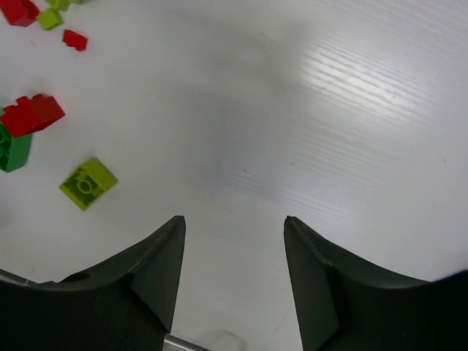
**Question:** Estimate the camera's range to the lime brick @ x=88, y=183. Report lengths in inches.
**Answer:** Approximately 10.0 in.

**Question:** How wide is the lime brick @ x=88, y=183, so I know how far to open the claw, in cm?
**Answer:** 4.3 cm wide.

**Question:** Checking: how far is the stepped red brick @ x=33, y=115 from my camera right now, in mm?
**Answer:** Somewhere near 227 mm.

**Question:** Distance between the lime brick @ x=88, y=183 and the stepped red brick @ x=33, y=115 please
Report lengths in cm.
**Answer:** They're about 6.8 cm apart.

